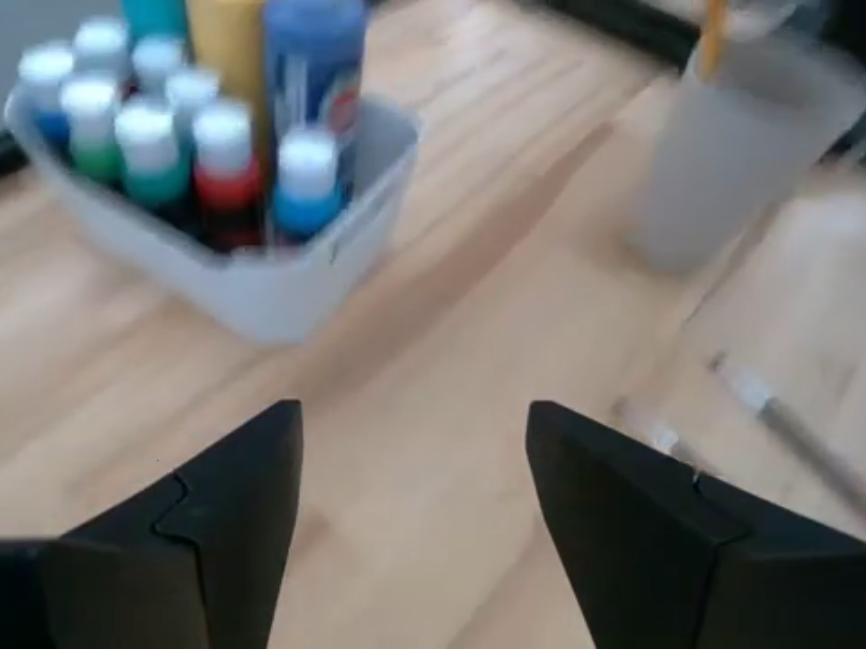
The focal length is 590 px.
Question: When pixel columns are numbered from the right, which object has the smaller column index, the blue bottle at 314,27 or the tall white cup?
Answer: the tall white cup

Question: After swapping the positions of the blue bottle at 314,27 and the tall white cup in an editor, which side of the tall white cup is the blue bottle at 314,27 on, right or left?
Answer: right

